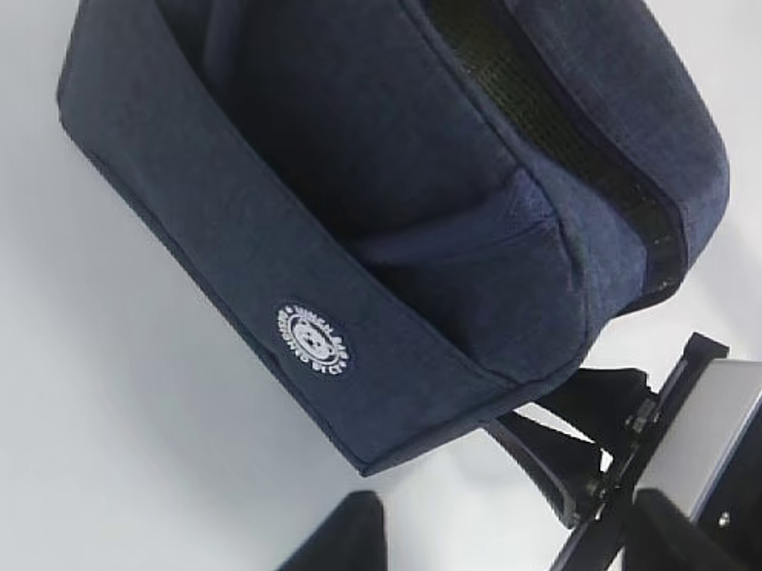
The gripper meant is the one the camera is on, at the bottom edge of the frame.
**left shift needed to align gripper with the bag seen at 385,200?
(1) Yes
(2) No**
1

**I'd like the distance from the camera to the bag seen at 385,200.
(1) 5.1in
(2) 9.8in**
2

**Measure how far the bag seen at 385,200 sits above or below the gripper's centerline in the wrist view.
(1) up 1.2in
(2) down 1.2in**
1

